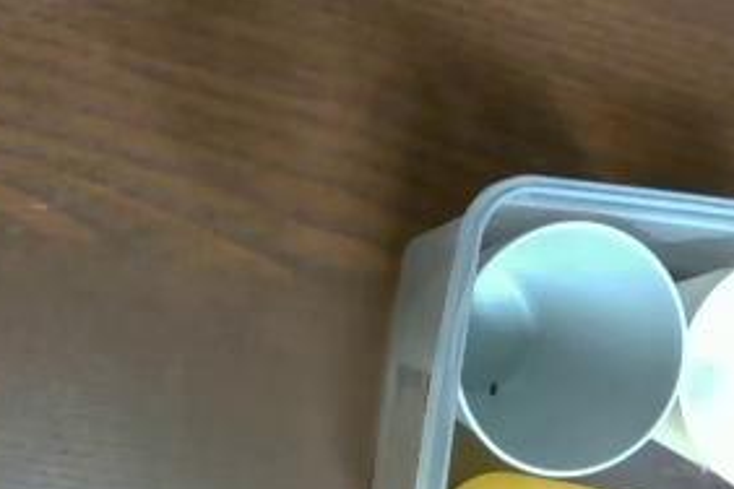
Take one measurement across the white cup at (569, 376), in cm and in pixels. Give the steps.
True size ≈ 7.9 cm
Opposite edges: (555, 474), (592, 224)
Size in the image = √((592 − 555)² + (474 − 224)²) = 253 px
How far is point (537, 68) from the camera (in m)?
0.345
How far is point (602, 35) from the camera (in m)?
0.350
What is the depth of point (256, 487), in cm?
33.1
